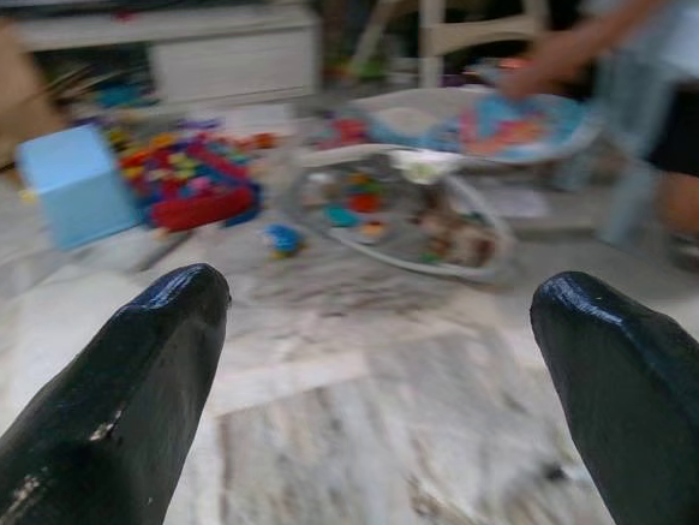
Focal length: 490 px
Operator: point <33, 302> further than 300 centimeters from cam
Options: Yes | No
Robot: No
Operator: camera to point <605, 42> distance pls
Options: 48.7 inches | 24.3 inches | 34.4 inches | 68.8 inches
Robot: 34.4 inches
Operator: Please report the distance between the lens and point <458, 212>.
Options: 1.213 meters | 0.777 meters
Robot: 1.213 meters
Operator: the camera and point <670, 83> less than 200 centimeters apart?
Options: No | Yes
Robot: Yes
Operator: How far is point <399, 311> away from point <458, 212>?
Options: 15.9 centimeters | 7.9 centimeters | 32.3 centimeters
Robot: 32.3 centimeters
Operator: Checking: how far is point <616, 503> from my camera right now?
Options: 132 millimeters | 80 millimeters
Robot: 80 millimeters
